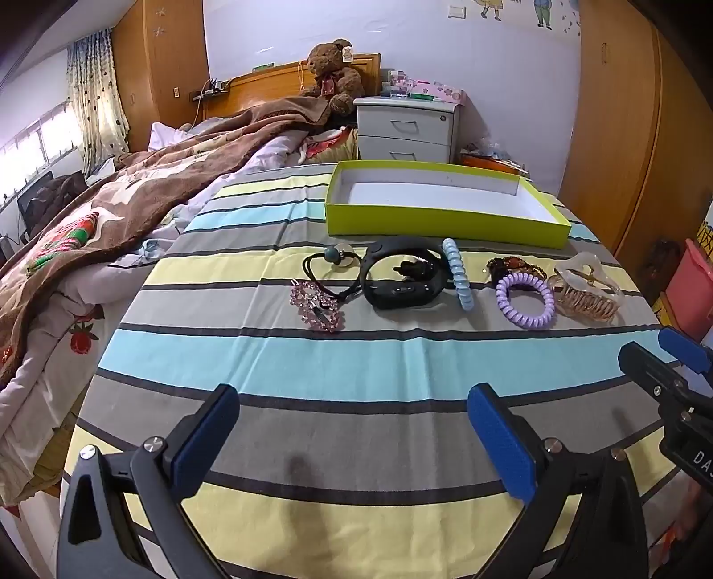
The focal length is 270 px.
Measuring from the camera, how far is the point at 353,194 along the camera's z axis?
0.330 meters

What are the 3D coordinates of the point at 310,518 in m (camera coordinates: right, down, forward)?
(-0.020, 0.103, 0.102)

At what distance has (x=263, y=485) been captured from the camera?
114 mm

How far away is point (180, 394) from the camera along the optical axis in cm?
15.0

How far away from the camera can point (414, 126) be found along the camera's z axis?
87.6cm

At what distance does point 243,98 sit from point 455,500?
218.3 centimetres

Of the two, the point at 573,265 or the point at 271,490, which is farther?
the point at 573,265

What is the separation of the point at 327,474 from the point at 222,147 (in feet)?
3.755

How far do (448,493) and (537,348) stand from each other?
4.83 inches

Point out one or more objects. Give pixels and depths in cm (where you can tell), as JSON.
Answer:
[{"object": "light blue spiral hair tie", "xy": [459, 280]}, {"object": "striped cloth", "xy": [356, 356], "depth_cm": 17.1}, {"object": "bead", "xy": [331, 254], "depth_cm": 22.4}, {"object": "pink rhinestone barrette", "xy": [317, 307], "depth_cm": 20.0}, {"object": "lime-green box", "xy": [445, 222], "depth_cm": 24.5}, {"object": "black wristband", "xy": [403, 278], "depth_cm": 21.9}]

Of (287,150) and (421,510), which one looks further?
(287,150)

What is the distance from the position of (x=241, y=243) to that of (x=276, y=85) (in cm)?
172.3

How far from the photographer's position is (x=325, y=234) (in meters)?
0.270

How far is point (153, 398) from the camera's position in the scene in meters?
0.146

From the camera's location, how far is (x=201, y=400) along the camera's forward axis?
0.148 m

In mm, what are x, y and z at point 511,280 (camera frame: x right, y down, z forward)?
(131, -21, 198)

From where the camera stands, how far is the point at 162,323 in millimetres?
195

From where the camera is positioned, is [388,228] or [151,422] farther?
[388,228]
